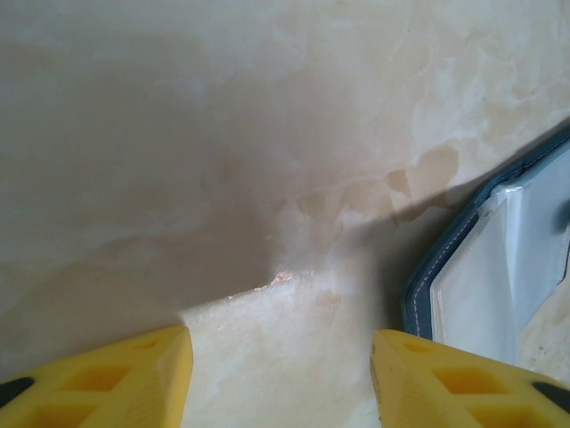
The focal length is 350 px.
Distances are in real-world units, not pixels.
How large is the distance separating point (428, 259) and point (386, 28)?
74mm

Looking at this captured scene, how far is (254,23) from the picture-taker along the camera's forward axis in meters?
0.08

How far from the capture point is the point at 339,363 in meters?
0.13

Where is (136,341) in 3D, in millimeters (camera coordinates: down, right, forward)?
(29, -33, 81)

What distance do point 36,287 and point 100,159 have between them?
30mm

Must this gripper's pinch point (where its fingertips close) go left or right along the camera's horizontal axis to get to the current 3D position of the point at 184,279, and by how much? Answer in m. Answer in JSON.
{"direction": "left", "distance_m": 0.025}

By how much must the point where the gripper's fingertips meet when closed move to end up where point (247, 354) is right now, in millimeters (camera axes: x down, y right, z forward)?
(8, -11, 13)

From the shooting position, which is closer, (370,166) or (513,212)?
(370,166)

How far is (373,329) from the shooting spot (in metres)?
0.14

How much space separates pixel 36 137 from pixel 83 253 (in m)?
0.03

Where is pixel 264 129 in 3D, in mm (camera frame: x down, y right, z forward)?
(-22, -4, 89)

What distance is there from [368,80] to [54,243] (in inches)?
3.58

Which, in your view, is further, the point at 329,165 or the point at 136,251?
the point at 329,165

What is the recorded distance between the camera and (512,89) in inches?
5.64

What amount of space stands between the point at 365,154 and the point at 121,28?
74 millimetres

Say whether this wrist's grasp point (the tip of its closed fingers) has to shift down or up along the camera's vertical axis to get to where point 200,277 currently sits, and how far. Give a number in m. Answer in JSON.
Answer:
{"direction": "up", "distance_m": 0.018}

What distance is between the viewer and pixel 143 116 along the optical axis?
7.4cm

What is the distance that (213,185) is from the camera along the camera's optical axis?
0.283 ft

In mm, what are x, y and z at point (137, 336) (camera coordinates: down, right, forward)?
(29, -34, 84)

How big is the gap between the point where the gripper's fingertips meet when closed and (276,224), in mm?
33

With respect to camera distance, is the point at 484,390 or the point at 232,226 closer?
the point at 484,390

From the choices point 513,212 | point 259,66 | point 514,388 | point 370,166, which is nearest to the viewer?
point 514,388

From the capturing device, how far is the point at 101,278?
78mm

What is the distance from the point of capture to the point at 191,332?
9.4 centimetres

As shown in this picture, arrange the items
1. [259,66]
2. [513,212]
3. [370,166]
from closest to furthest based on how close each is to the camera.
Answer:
1. [259,66]
2. [370,166]
3. [513,212]

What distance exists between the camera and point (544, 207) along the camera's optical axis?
0.17m

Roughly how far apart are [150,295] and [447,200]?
0.380ft
